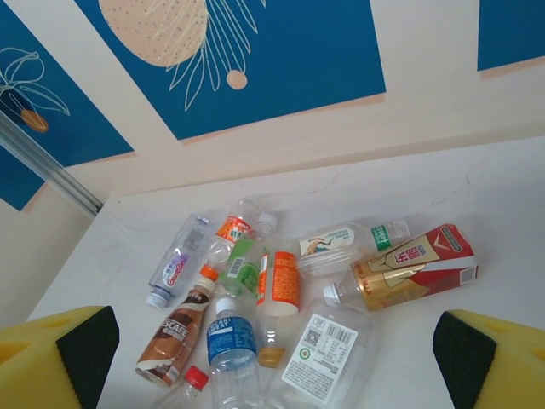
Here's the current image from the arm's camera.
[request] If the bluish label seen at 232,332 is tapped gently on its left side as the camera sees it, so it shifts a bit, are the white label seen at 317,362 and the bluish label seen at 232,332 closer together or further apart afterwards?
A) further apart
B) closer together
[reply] B)
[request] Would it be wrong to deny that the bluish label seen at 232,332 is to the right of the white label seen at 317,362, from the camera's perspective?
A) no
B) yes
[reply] A)
